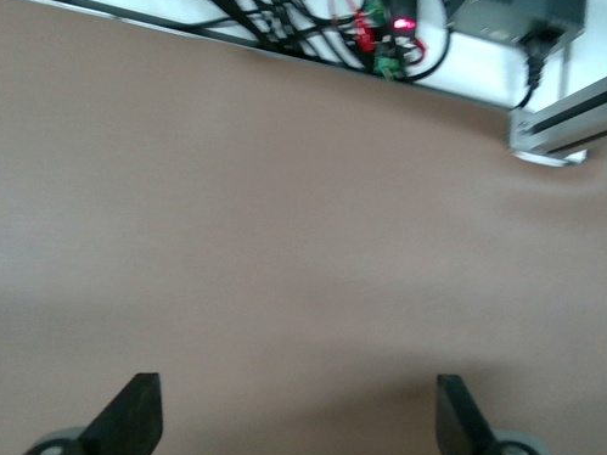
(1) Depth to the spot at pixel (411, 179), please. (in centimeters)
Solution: 43.2
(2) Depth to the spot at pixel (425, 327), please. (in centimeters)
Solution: 42.1
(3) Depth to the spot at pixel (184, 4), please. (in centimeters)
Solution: 42.2
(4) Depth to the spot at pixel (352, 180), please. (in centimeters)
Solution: 42.4
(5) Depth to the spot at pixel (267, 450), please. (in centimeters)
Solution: 39.3
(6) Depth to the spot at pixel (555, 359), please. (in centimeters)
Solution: 43.6
